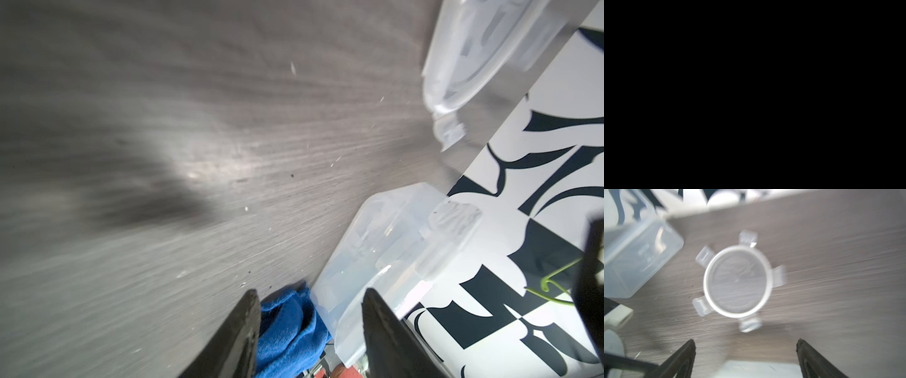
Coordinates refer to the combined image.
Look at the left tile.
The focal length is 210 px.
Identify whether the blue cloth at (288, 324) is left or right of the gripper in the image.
left
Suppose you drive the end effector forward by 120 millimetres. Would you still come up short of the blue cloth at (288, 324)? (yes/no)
no
